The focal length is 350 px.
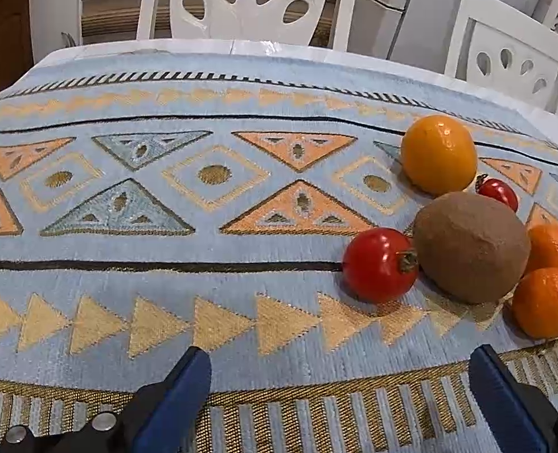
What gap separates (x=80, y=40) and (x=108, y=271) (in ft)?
6.055

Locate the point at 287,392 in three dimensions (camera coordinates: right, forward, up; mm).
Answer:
(2, 121, -61)

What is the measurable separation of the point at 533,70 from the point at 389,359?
2.557 feet

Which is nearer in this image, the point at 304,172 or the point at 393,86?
the point at 304,172

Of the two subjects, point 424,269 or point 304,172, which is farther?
point 304,172

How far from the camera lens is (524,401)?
2.58 inches

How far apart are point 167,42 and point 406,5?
0.837 meters

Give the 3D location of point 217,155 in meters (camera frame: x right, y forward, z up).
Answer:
(-0.039, 0.213, 0.044)

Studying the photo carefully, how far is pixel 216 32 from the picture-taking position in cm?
52.9

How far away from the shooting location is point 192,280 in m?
0.151

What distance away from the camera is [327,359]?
0.132 m

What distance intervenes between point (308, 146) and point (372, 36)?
101.9cm

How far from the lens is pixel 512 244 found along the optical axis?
5.48 inches

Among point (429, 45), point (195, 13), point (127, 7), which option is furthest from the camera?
point (127, 7)

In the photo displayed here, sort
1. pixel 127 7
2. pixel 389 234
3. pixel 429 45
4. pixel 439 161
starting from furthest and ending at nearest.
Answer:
1. pixel 127 7
2. pixel 429 45
3. pixel 439 161
4. pixel 389 234

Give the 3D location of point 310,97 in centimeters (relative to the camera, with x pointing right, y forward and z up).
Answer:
(2.3, 27.4, 10.6)

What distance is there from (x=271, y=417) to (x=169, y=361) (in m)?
0.044

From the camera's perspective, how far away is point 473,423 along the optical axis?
11.3 cm

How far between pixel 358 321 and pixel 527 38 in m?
0.751

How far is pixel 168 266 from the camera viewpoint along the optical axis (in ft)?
0.507

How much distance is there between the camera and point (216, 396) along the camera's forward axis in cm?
11.7

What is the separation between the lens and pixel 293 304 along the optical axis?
14.9cm

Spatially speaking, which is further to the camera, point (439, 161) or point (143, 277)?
point (439, 161)
